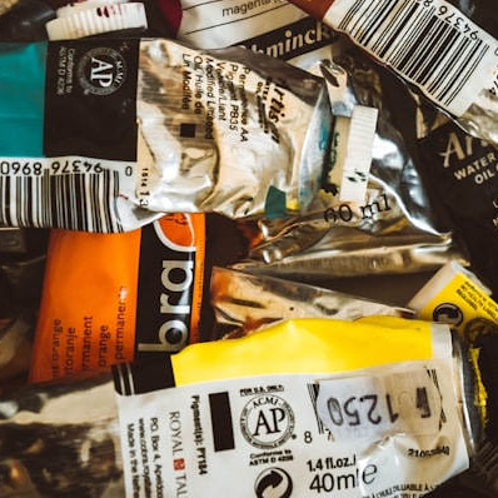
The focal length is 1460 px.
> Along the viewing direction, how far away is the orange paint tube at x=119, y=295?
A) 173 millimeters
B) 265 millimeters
B) 265 millimeters
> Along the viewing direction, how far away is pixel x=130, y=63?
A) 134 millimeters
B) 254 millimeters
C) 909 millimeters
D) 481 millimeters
B) 254 millimeters
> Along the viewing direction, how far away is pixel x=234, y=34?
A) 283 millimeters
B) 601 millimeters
A) 283 millimeters
